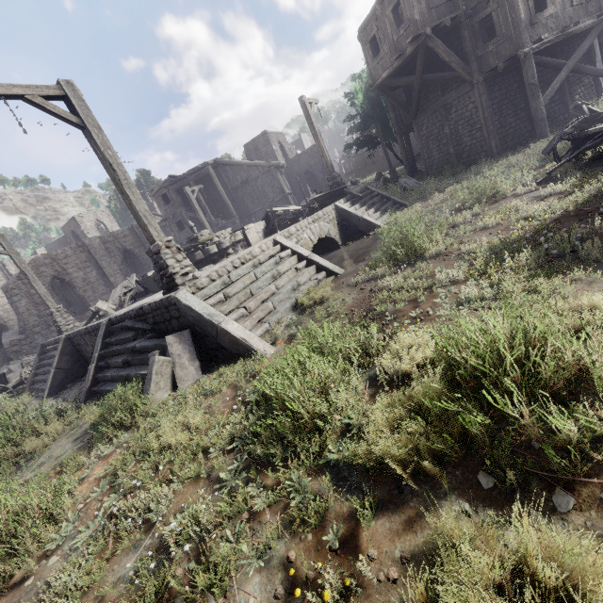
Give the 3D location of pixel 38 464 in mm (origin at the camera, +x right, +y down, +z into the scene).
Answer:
(-4719, 2929, 5402)

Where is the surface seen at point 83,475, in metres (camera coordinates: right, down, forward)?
(-3.22, 2.57, 4.46)

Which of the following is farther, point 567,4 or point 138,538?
point 567,4

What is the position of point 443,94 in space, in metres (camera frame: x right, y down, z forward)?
(7.94, -11.58, 16.88)

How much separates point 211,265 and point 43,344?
8857mm

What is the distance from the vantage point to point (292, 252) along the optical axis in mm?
8773

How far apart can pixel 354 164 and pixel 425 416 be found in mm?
55227

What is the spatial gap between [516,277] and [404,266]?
7.97ft

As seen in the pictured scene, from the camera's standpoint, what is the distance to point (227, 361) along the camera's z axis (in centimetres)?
611

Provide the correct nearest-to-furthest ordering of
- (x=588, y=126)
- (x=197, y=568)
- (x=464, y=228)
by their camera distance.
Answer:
1. (x=197, y=568)
2. (x=464, y=228)
3. (x=588, y=126)

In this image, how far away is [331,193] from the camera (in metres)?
13.7

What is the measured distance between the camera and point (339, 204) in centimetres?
1209

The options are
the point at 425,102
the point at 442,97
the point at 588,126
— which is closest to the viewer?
the point at 588,126

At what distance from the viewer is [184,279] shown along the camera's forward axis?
23.6ft

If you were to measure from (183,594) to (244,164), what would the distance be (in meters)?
31.9

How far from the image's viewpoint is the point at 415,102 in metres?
17.9

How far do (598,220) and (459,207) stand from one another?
5260mm

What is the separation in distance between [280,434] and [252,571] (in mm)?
1260

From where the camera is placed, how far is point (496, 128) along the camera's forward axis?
50.6 feet

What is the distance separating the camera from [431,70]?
16.8m

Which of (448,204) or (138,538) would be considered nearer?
(138,538)

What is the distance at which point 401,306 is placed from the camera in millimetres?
4961

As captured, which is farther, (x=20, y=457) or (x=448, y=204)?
(x=448, y=204)
